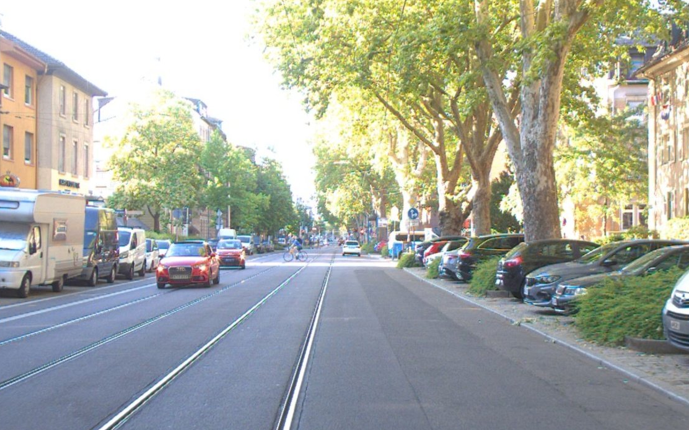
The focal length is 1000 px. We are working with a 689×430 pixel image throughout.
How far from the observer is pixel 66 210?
3055cm

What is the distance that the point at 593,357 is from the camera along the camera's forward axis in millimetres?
13582

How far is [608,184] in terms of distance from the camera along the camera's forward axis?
59074 mm

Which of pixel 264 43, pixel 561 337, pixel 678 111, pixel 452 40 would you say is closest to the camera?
pixel 561 337

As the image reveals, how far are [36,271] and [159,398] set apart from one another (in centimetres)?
1978

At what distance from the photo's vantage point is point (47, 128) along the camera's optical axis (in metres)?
52.7

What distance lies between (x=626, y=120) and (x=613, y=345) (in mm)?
59607

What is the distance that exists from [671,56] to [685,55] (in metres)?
1.05

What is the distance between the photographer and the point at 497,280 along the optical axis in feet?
81.9

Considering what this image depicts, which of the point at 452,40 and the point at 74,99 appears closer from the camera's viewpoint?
the point at 452,40

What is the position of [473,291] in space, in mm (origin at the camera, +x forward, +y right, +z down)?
(29471, 3797, 2149)

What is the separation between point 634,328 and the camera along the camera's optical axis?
13987mm

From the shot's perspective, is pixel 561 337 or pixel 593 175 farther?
pixel 593 175

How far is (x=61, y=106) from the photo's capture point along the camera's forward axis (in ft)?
179

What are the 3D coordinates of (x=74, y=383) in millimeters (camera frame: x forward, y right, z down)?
(10611, -2863, 1703)

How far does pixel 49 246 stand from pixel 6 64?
70.7 ft

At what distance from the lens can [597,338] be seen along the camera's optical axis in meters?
15.0

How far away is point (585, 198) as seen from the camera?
234 feet

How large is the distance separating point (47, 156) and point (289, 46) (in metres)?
16.8

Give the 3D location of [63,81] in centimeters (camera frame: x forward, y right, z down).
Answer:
(5455, -1522, -687)

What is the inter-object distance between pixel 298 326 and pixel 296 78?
2522 cm

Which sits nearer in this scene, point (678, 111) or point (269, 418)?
point (269, 418)

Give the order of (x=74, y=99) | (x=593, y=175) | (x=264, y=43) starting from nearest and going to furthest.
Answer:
(x=264, y=43), (x=74, y=99), (x=593, y=175)
